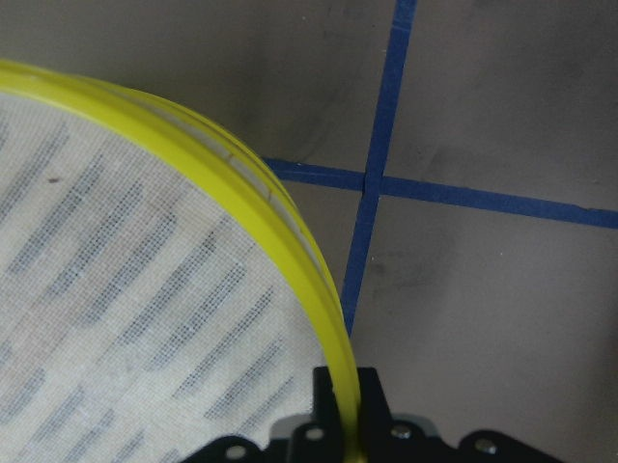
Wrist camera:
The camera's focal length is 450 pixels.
**I want to know how far point (451, 60) is from the camera.**
223 mm

**Of point (445, 202) and point (179, 367), which sits deeper in the scene?**
Point (445, 202)

**I need to know which of point (30, 120) and point (125, 316) is farther from the camera.**
Point (125, 316)

**How far is point (146, 274) from point (14, 210)?**
53 mm

**Using depth, how far is point (451, 60) from point (445, 202)?**
72 mm

**If you measured straight from point (30, 120) to point (125, 316) with a ruler, what would you get?**
82 mm

